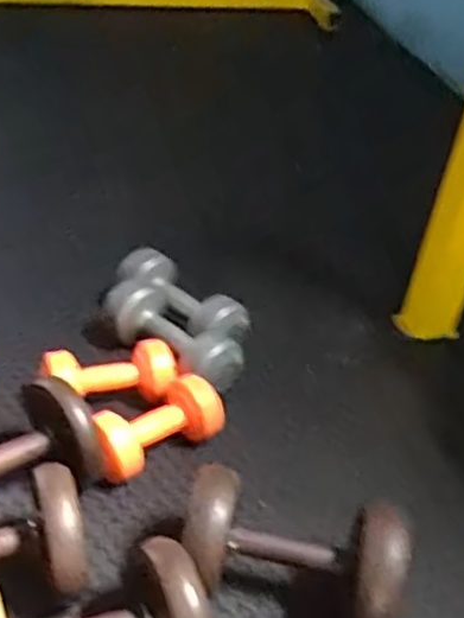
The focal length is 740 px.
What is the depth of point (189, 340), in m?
1.009
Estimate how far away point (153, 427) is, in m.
0.894
